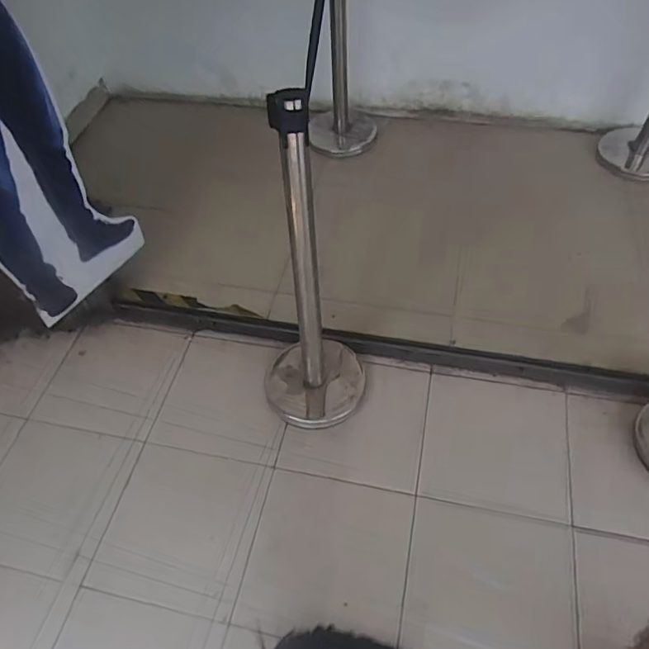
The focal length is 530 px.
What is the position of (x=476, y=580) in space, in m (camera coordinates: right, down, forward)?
(0.383, 0.644, 1.343)

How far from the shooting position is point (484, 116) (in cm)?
240.3

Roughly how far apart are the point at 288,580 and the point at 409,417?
1.852 feet

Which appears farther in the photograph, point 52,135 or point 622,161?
point 622,161

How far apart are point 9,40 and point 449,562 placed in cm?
158.8

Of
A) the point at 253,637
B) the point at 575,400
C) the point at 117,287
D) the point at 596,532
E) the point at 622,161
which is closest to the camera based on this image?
the point at 253,637

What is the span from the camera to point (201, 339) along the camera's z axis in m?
1.76

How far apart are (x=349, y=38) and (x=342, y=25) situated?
0.12 meters

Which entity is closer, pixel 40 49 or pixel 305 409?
pixel 305 409

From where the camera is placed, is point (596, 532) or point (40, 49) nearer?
point (596, 532)

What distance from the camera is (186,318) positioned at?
1.84 metres

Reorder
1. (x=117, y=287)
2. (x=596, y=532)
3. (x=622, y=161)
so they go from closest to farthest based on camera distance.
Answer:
(x=596, y=532) → (x=117, y=287) → (x=622, y=161)

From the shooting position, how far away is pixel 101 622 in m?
1.29

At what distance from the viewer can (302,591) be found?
4.352ft

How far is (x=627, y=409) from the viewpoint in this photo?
1.55m

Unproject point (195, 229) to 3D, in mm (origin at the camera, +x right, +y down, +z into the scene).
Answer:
(-421, -308, 1743)

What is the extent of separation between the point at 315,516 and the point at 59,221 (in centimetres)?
106.4

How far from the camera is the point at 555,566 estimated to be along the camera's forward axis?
52.80 inches

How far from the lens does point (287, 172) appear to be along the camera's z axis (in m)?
1.15

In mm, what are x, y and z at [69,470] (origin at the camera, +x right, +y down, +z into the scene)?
(-727, 416, 1526)

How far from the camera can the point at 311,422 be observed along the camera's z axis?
156.2cm

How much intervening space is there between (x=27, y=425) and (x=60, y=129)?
2.827ft

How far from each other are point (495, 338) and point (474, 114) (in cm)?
112.2
